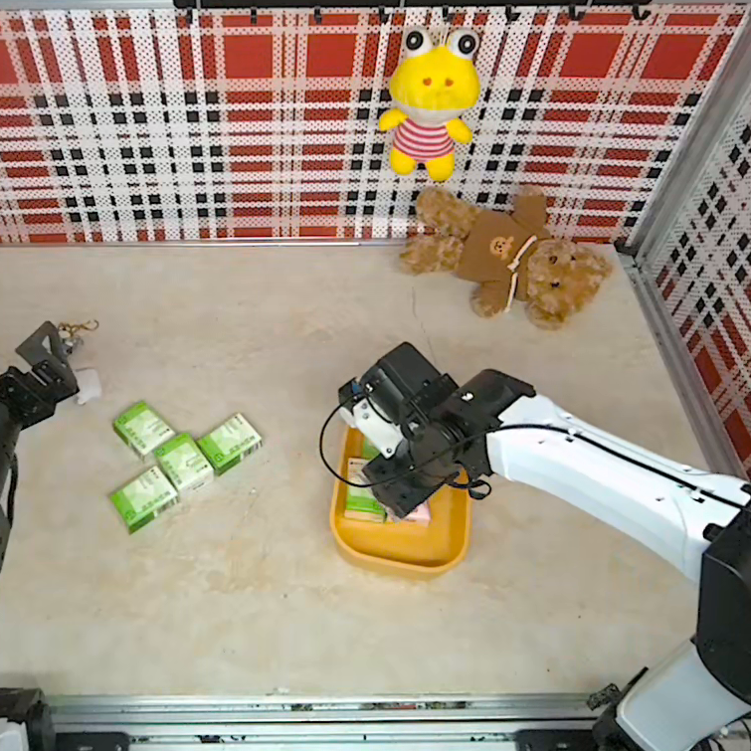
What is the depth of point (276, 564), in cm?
90.2
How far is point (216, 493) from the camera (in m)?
0.958
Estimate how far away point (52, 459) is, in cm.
99.0
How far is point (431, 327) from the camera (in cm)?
114.1
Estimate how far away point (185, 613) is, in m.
0.861
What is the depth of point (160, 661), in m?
0.825
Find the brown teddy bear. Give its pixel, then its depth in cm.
(511, 259), 111.4 cm
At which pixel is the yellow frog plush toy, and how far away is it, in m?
(426, 126), 0.999 m
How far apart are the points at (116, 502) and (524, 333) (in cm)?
66.0
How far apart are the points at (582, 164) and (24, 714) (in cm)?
107.1
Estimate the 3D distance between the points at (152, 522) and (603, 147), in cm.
87.7
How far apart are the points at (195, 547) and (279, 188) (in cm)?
60.1
